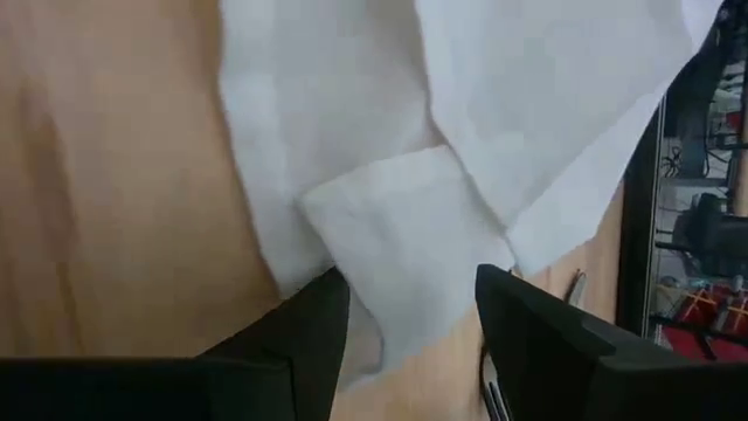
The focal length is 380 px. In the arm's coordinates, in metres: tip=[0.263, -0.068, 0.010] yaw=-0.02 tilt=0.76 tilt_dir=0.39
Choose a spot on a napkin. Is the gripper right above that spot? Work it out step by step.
Napkin: pixel (408, 244)
Going straight down, the gripper lands at: (368, 265)
Gap right in the picture ≈ 0.017 m
Gap up in the picture ≈ 0.005 m
Picture right, in the arm's axes = (cos(yaw), sin(yaw)) = (cos(-0.02), sin(-0.02)) = (1.000, -0.020)
Picture up, in the arm's axes = (-sin(yaw), cos(yaw)) = (0.020, 1.000)
Move = gap right × picture right + gap up × picture up = 0.017 × (1.000, -0.020) + 0.005 × (0.020, 1.000) = (0.017, 0.005) m
Target = tip + move = (0.263, -0.068) + (0.017, 0.005) = (0.280, -0.063) m
Length of the move = √(0.017² + 0.005²) = 0.018 m
Lined up (within 0.02 m)? 0.018 < 0.02, so yes
